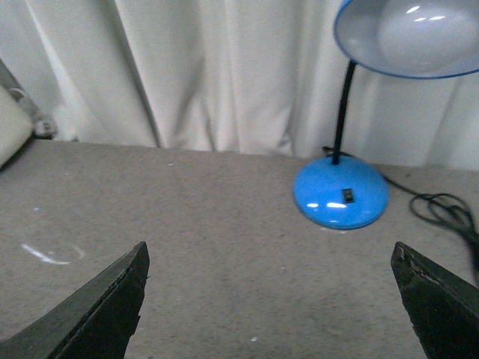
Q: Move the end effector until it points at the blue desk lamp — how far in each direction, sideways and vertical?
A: Right by 101 millimeters and up by 55 millimeters.
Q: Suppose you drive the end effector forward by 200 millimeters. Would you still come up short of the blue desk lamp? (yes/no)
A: No.
